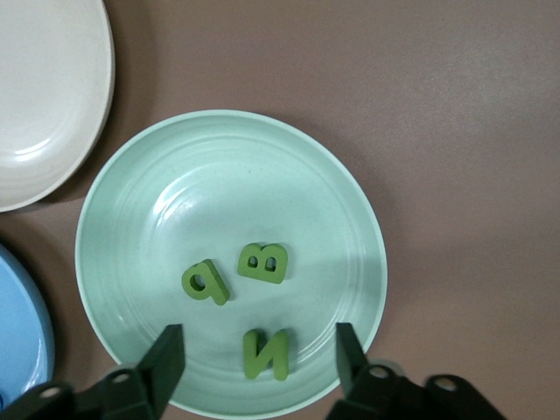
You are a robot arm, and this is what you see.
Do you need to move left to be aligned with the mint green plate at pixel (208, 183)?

yep

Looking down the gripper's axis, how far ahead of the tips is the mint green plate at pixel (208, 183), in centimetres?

6.7 centimetres

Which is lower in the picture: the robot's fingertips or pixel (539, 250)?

the robot's fingertips

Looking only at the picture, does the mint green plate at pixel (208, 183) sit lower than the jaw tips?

nope

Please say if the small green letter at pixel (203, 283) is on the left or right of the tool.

left

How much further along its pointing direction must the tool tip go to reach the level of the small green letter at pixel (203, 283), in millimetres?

69 millimetres

